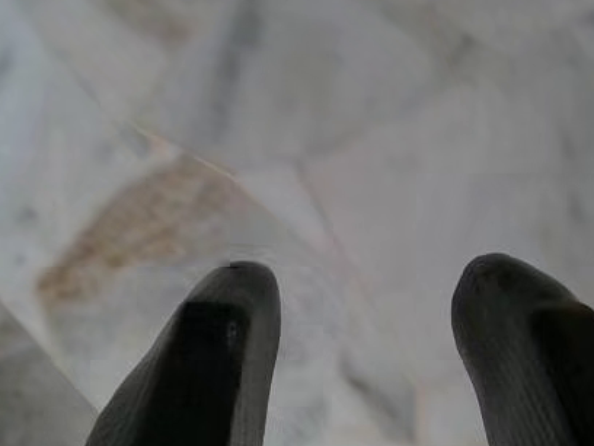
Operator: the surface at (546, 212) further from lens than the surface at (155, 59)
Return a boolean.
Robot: False
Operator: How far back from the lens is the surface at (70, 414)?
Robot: 781 mm
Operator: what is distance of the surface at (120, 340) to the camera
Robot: 781 mm
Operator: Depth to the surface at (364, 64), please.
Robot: 834 mm
